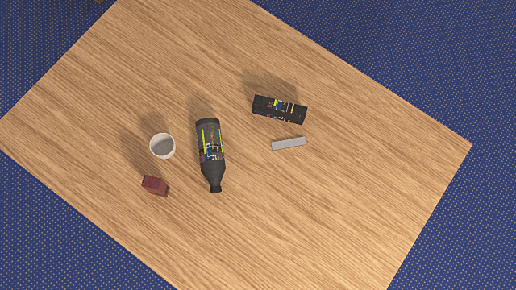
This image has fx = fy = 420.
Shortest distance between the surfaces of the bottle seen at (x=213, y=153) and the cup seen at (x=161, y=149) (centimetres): 6
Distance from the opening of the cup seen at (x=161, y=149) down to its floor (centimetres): 5
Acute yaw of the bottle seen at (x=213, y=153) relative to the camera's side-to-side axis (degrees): 81
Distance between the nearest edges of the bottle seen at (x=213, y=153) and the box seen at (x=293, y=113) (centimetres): 10
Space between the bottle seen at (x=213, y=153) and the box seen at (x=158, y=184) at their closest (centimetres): 9
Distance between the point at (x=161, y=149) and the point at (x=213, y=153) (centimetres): 16
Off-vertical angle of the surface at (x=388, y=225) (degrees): 90
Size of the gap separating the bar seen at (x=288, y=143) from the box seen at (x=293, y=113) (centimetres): 4
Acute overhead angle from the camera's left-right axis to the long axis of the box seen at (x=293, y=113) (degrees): 14
